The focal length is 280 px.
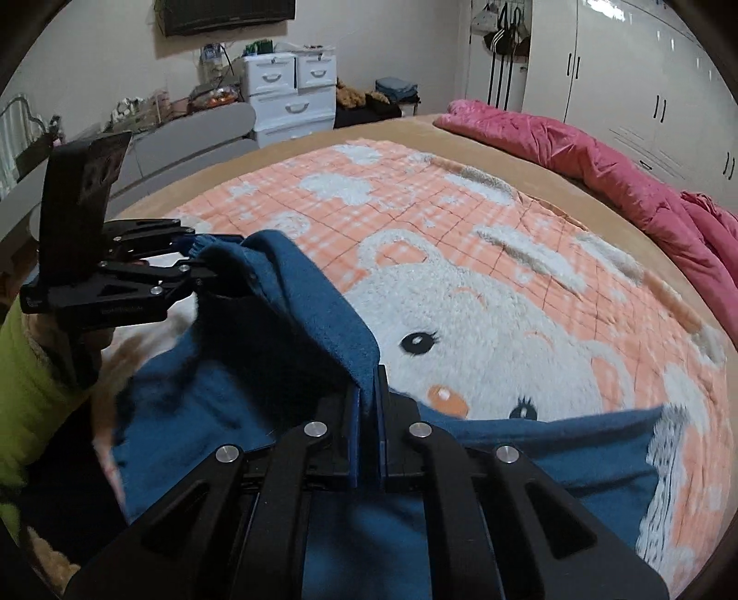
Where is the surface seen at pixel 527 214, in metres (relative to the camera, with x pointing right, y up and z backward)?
(0.282, 0.155, -0.421)

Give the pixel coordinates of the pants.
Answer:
(592, 454)

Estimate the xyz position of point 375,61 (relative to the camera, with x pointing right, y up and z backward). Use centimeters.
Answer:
(6.9, 196.1, -166.8)

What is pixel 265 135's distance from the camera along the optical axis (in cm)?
118.9

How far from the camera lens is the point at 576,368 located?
0.221 metres

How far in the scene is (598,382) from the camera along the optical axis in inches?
8.15

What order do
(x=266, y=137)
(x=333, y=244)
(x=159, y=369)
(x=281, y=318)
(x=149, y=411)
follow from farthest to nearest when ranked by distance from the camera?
(x=266, y=137) > (x=333, y=244) > (x=159, y=369) > (x=149, y=411) > (x=281, y=318)

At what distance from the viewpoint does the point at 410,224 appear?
37.4cm

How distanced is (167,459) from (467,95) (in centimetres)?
366.4

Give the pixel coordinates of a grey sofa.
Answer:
(194, 133)

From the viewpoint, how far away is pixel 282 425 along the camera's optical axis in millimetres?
170

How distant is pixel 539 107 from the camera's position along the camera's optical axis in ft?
5.350

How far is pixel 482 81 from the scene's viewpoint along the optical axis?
223.0cm

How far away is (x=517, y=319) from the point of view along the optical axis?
0.873 feet

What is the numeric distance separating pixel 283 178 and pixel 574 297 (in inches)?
19.95

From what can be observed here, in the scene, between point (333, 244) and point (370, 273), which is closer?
point (370, 273)

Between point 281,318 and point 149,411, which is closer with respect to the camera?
point 281,318

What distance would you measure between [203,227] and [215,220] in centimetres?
2.2

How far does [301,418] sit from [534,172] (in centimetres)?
82.4
